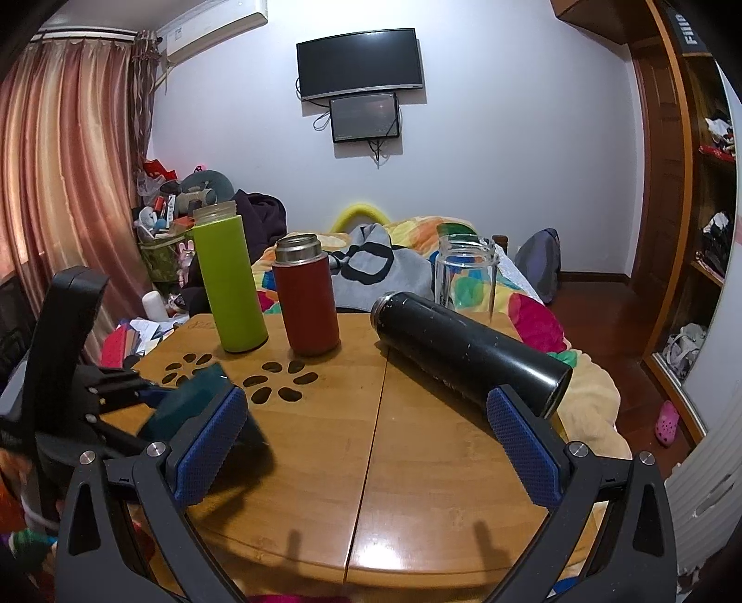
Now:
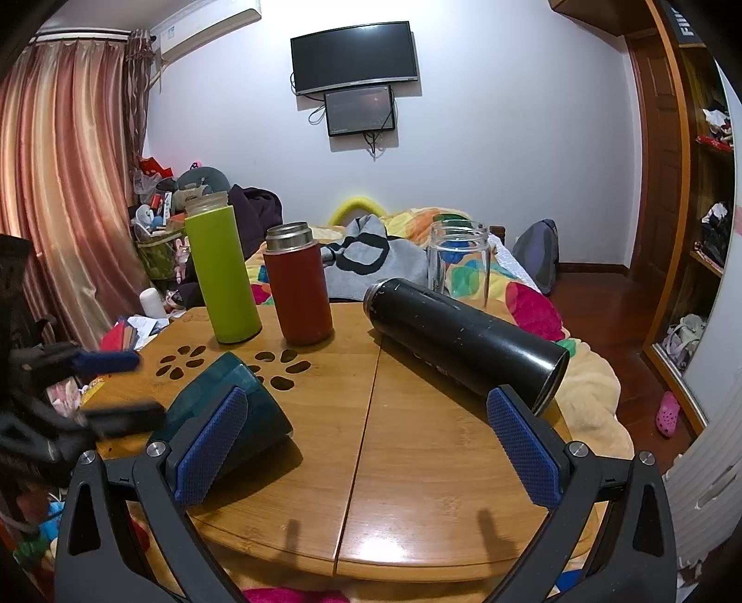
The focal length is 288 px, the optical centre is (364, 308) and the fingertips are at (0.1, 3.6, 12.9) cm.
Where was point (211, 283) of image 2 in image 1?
[219, 292]
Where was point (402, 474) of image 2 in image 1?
[410, 486]
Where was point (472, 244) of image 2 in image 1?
[479, 259]
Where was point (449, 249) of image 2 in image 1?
[456, 264]
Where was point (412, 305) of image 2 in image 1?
[420, 320]
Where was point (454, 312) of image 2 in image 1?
[461, 328]
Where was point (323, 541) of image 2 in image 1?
[335, 550]
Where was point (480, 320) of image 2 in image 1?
[487, 336]
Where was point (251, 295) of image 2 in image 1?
[258, 305]
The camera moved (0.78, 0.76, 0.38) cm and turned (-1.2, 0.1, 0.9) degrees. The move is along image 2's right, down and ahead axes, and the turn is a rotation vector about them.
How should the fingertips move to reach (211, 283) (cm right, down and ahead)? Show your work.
In image 1: (219, 292)
Lens distortion: too large to triangulate
Estimated depth ≈ 29.9 cm
Right of the camera ≈ -17.7 cm
Down from the camera ≈ -2.8 cm
From the fingertips = (right, down, depth) − fingertips = (-17.7, -2.8, 29.9) − (0.1, 3.6, 12.9) = (-17.8, -6.4, 17.0) cm
Between the fingers? no
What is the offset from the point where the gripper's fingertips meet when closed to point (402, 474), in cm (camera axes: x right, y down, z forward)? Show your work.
In image 1: (410, 486)
Lens distortion: too large to triangulate
Estimated depth ≈ 16.3 cm
Right of the camera ≈ 2.5 cm
Down from the camera ≈ 10.8 cm
From the fingertips = (right, down, depth) − fingertips = (2.5, 10.8, 16.3) − (0.1, 3.6, 12.9) = (2.4, 7.2, 3.4) cm
Between the fingers? no
